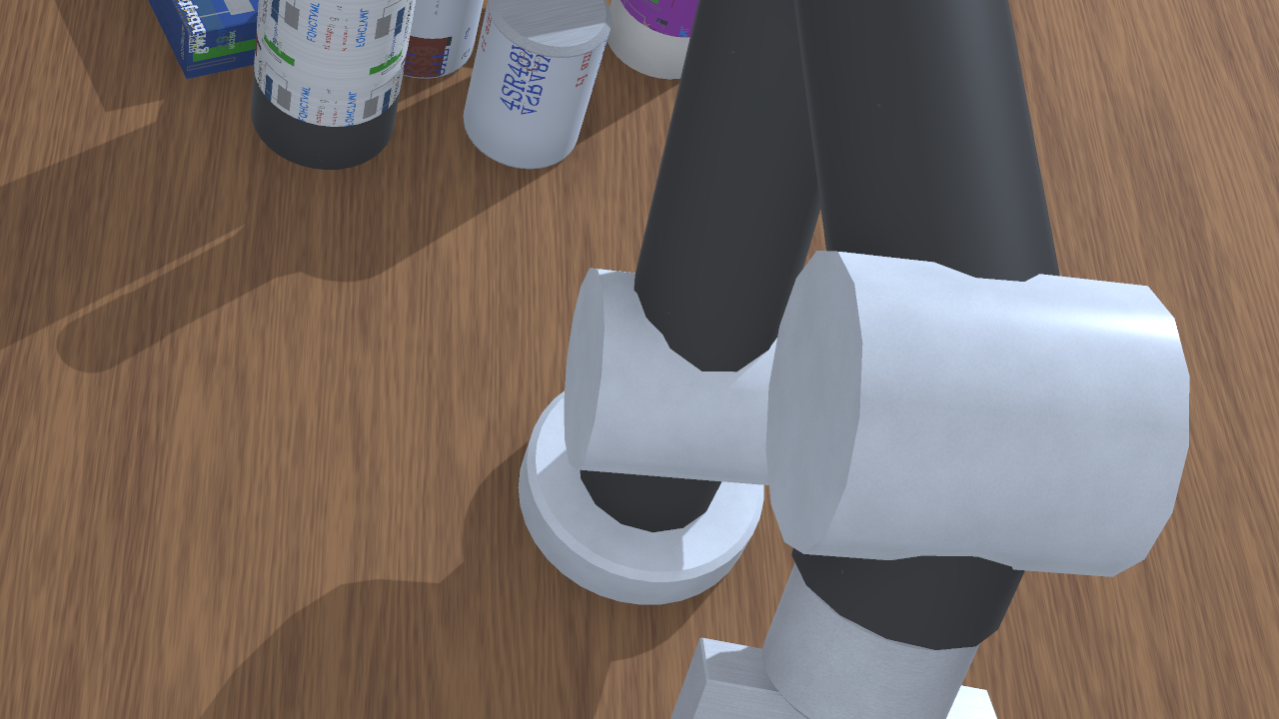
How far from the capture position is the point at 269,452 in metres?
0.96

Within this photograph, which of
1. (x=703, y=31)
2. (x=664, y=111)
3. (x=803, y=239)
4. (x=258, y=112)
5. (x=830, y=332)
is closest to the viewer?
(x=830, y=332)

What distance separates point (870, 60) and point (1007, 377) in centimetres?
13.3

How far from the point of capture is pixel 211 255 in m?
1.03

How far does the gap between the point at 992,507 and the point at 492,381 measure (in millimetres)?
503

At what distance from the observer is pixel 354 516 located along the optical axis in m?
0.95

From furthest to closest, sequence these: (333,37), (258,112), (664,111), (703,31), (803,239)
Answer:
(664,111) > (258,112) > (333,37) > (803,239) > (703,31)

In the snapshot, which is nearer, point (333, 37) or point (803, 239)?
point (803, 239)

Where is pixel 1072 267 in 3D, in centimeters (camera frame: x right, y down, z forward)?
(28.6, -6.1, 117.7)

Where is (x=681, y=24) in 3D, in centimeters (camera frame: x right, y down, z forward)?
(2.7, -21.6, 114.8)

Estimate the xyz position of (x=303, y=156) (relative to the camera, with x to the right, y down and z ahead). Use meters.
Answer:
(-0.202, -0.122, 1.072)

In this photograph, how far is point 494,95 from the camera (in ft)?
3.51

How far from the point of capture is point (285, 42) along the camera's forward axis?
100.3 cm

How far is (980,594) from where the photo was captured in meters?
0.59

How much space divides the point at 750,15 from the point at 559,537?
1.041 ft

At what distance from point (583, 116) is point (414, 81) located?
11.7cm

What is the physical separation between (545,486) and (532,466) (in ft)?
0.05

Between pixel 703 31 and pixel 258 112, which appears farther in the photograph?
pixel 258 112

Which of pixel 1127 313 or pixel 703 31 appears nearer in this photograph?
pixel 1127 313

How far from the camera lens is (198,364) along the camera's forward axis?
98.5 cm

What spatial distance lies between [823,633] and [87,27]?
0.70m

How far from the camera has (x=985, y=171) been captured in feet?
1.96

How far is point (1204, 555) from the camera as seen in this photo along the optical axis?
1.07 metres
